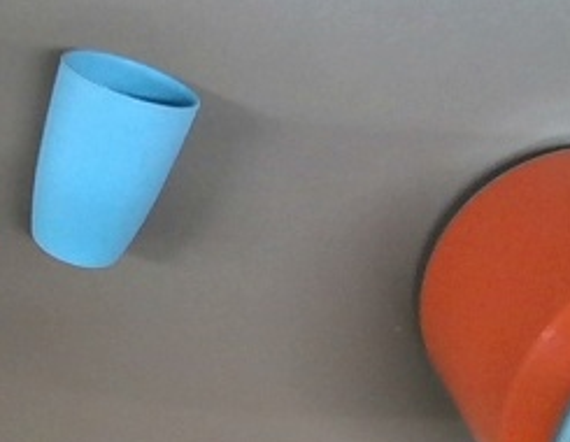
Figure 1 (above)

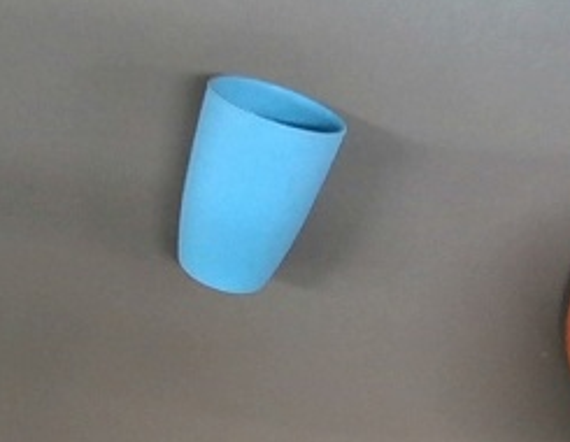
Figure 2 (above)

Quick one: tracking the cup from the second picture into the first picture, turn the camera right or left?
Left.
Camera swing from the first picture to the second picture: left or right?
Left.
